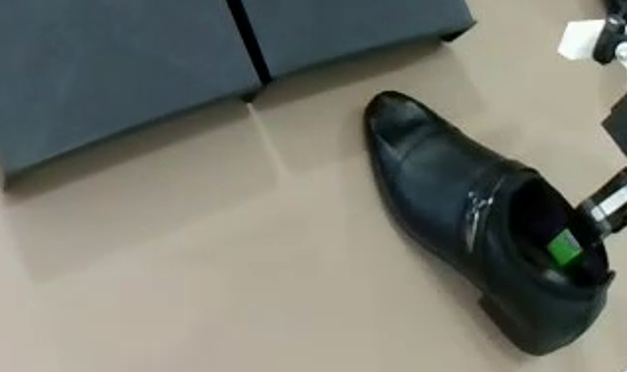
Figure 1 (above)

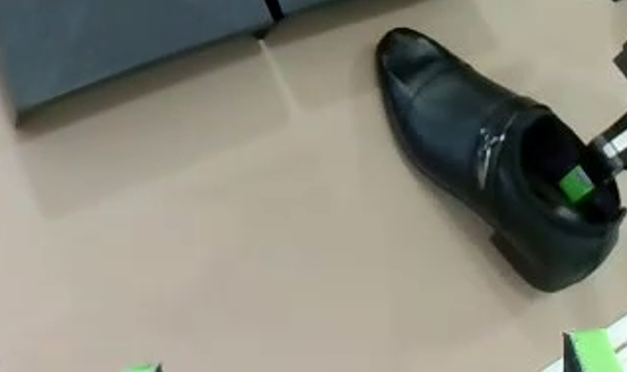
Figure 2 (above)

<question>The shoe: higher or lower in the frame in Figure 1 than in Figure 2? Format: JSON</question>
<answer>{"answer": "lower"}</answer>
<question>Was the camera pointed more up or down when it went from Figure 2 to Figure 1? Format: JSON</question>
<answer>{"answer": "up"}</answer>
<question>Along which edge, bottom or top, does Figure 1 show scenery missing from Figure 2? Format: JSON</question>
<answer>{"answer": "top"}</answer>
